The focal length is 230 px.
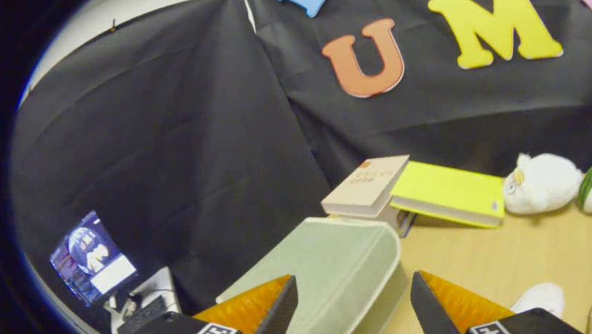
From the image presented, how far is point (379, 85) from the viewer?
29.21 inches

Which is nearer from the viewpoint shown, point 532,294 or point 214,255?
point 532,294

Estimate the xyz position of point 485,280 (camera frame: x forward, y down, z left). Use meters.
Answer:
(0.236, 0.213, -0.292)

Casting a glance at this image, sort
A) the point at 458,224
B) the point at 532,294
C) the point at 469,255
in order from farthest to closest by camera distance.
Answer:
the point at 458,224 → the point at 469,255 → the point at 532,294

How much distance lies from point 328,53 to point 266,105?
0.37 metres

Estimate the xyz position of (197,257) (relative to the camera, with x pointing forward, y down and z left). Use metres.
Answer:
(0.860, 0.420, 0.449)

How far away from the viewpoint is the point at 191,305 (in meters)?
0.81

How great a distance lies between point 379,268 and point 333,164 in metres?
0.79

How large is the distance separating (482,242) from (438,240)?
0.10 metres

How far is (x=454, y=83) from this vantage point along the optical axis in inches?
21.25

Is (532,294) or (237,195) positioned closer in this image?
(532,294)

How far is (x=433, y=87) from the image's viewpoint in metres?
0.60

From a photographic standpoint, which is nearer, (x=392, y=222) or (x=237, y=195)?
(x=392, y=222)

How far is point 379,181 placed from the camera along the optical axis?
51.5 cm

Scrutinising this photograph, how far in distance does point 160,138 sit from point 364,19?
943mm

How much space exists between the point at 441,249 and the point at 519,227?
18.2 cm

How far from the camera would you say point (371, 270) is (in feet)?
0.90

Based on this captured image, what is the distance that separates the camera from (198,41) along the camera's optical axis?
0.90 meters

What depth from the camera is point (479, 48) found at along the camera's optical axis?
0.42m

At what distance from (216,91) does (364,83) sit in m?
0.62

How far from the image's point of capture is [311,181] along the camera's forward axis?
107.2cm

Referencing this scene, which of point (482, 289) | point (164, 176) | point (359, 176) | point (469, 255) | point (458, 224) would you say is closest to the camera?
point (482, 289)

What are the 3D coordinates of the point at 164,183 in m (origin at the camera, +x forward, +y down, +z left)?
(0.843, 0.064, 0.555)
